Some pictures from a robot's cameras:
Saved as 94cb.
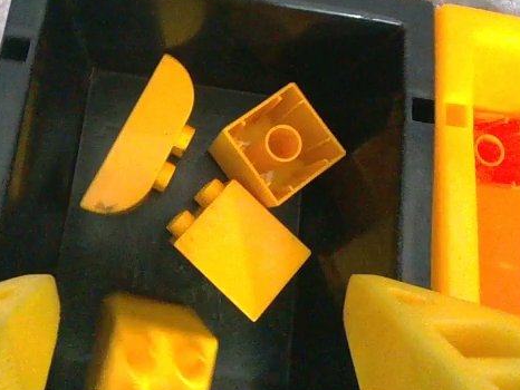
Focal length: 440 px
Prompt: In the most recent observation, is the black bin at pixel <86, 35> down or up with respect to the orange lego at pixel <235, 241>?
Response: up

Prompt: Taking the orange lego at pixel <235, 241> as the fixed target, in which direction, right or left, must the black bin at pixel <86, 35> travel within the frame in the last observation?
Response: right

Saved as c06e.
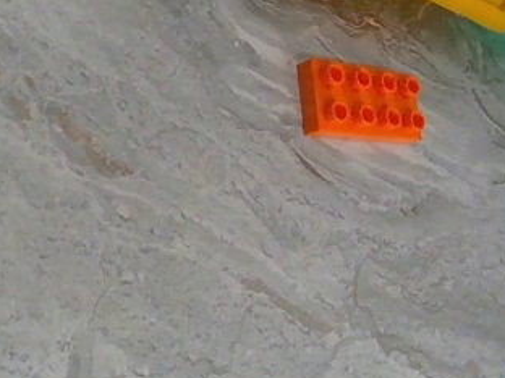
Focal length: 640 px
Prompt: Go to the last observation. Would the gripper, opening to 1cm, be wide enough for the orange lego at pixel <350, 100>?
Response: Nope

